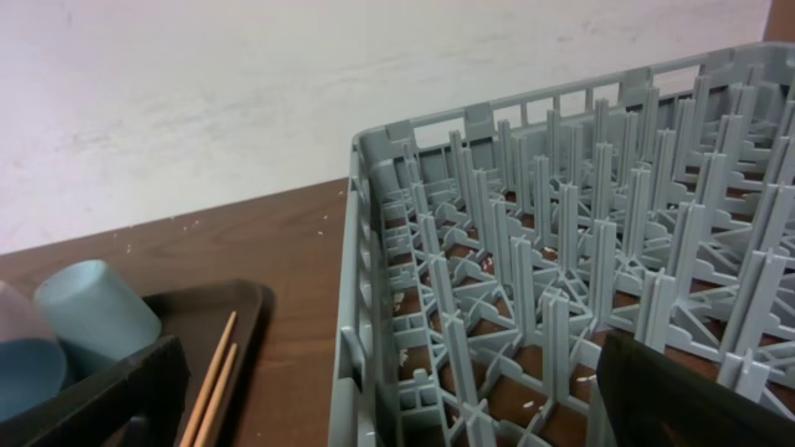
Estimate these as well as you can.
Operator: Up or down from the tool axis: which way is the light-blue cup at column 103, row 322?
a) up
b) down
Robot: b
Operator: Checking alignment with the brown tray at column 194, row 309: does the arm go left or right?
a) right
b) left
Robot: b
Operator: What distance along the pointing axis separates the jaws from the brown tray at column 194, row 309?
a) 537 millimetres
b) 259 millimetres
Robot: b
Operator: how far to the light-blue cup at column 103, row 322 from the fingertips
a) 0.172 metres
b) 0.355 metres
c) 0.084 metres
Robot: b
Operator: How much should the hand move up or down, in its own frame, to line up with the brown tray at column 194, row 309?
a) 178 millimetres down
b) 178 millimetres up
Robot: a
